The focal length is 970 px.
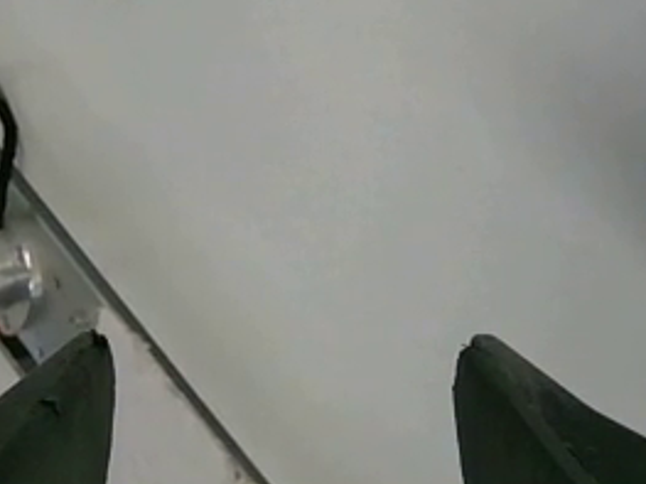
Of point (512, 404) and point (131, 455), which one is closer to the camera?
point (512, 404)

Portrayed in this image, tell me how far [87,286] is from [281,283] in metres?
0.163

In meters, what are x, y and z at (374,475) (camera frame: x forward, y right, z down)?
(0.422, 0.022, 0.101)

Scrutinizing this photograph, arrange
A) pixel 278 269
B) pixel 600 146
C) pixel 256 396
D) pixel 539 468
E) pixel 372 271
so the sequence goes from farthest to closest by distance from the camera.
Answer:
pixel 256 396, pixel 278 269, pixel 372 271, pixel 600 146, pixel 539 468

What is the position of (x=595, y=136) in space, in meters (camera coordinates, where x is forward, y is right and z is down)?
(0.311, 0.087, -0.034)

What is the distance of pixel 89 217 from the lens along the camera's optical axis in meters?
0.544

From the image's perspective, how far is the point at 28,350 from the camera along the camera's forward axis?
2.016 ft

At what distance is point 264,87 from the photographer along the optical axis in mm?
416

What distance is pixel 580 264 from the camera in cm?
32.5

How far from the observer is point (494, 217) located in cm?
34.5

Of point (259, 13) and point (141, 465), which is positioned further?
point (141, 465)

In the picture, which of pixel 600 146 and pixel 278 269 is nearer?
pixel 600 146

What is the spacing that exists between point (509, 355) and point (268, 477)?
363 millimetres

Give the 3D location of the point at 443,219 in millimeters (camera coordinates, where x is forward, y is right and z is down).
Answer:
(363, 45, -8)

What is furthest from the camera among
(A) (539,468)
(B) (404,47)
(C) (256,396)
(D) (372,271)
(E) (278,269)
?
(C) (256,396)

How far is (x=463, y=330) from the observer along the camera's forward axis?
36.8cm

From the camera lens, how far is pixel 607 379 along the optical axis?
1.076 ft

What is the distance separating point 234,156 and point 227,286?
0.215 ft

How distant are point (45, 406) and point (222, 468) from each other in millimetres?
399

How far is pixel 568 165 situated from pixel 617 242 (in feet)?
0.097

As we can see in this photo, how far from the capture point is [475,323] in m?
0.363

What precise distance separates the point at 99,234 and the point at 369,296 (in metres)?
0.202

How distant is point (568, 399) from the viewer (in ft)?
0.381
